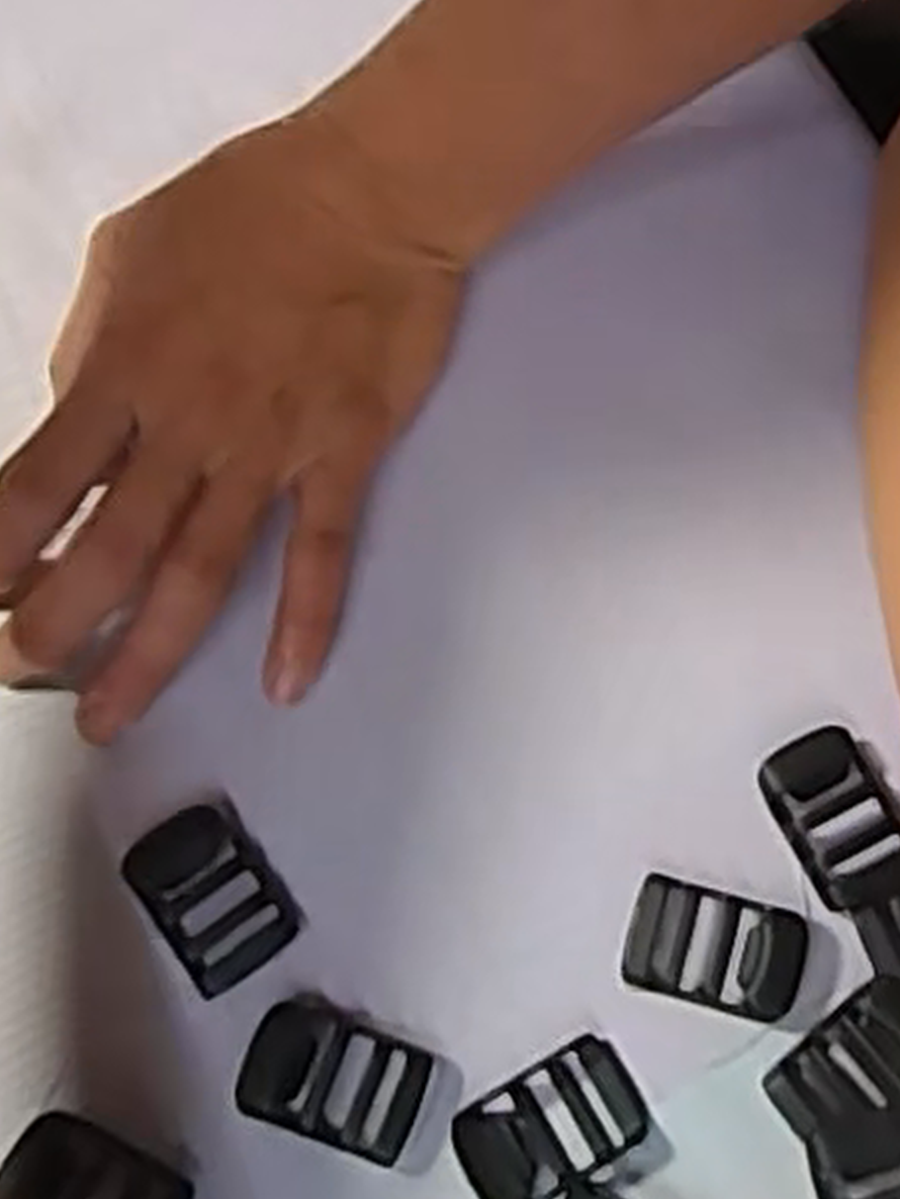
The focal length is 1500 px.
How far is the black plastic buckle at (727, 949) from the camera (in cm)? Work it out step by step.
Endpoints: (628, 925), (805, 976)
True size ~ 4.0 cm
Apparent size = sqrt((805 - 628)**2 + (976 - 925)**2) = 184 px
Distance from the camera = focal length * true size / apparent size = 1500 * 4.0 / 184 = 32.6 cm
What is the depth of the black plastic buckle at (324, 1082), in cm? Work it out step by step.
Endpoints: (249, 1041), (424, 1108)
True size ~ 4.0 cm
Apparent size = sqrt((424 - 249)**2 + (1108 - 1041)**2) = 187 px
Distance from the camera = focal length * true size / apparent size = 1500 * 4.0 / 187 = 32.1 cm
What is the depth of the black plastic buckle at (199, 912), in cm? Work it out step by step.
Endpoints: (161, 820), (263, 969)
True size ~ 4.0 cm
Apparent size = sqrt((263 - 161)**2 + (969 - 820)**2) = 181 px
Distance from the camera = focal length * true size / apparent size = 1500 * 4.0 / 181 = 33.1 cm
